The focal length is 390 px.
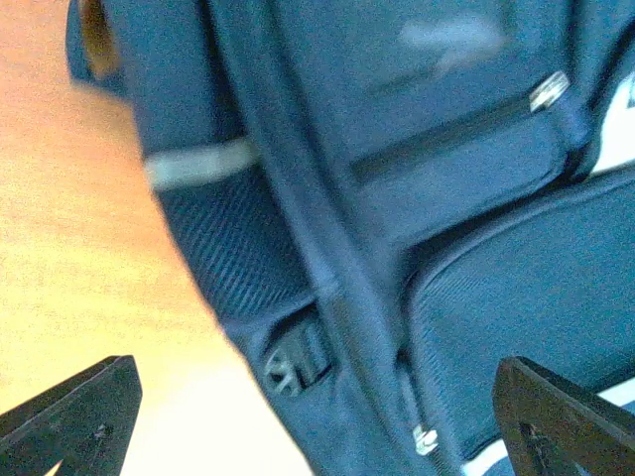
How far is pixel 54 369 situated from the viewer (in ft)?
0.622

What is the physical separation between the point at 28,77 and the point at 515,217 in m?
0.245

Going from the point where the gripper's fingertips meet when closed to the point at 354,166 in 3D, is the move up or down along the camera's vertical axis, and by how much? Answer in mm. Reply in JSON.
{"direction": "up", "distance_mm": 65}

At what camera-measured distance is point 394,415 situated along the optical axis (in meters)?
0.176

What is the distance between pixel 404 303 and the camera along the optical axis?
17.2cm

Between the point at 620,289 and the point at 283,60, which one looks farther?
the point at 620,289

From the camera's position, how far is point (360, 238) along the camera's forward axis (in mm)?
163

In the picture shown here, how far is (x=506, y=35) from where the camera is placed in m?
0.178

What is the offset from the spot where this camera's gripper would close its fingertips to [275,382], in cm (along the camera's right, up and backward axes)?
(-1.7, -2.8, -7.4)

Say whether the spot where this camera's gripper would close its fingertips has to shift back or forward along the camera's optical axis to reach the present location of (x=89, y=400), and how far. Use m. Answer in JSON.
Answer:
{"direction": "back", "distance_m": 0.020}

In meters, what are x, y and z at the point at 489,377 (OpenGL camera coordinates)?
(0.083, -0.064, -0.181)

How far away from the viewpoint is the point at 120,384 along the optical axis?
3.42 inches

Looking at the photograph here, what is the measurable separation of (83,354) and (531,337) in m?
0.221

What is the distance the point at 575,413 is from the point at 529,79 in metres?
0.167

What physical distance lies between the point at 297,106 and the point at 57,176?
12.8 centimetres

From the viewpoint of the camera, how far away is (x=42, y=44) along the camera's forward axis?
19.0cm

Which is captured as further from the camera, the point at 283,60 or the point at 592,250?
the point at 592,250

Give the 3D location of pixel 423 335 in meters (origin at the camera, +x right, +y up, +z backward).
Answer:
(0.049, -0.043, -0.172)

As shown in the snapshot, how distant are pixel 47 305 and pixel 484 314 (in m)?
0.211

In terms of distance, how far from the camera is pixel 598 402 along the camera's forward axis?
0.221 feet

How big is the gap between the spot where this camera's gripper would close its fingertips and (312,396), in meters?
0.087

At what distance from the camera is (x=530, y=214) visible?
18.4cm

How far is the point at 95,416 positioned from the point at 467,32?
19.8 centimetres

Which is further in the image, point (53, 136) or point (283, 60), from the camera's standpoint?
point (53, 136)

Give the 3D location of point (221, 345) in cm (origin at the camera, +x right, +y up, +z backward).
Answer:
(-4.9, -5.7, -20.8)
